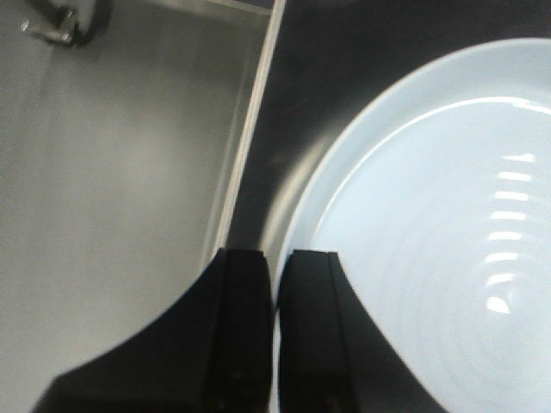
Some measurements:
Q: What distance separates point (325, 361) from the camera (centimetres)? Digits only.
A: 7.7
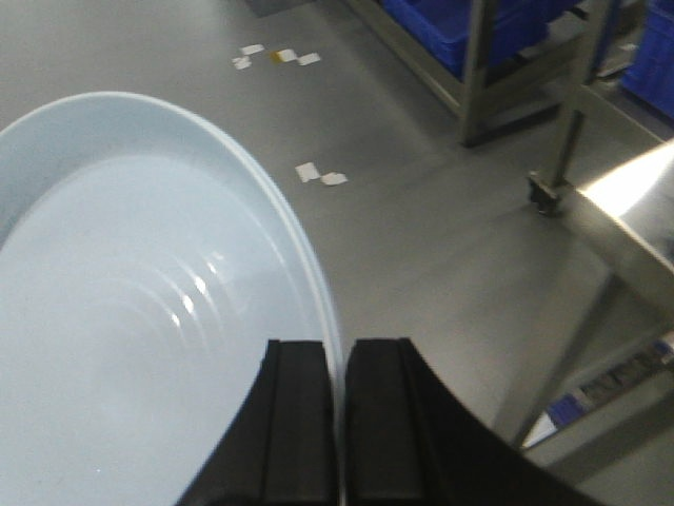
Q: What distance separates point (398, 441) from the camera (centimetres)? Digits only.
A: 8.4
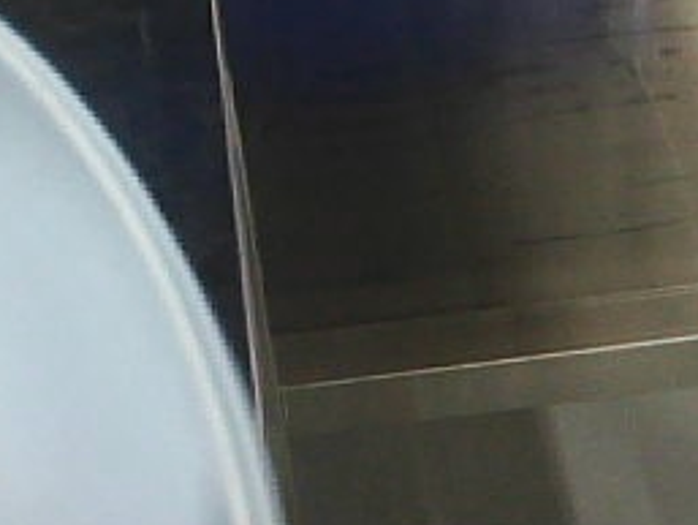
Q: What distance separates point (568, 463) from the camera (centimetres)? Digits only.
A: 122.0
